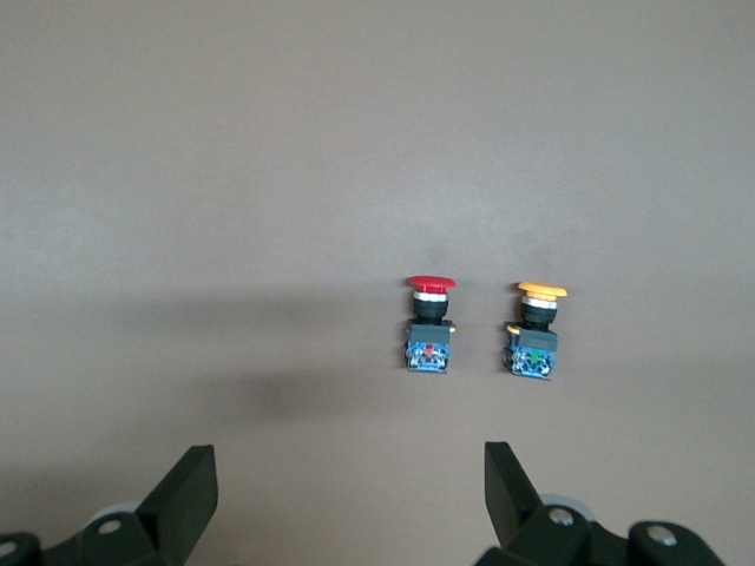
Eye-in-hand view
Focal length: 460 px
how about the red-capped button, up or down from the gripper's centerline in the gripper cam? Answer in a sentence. In the wrist camera frame, the gripper points at the red-capped button by going up.
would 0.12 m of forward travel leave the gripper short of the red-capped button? Yes.
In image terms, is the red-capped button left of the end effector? No.
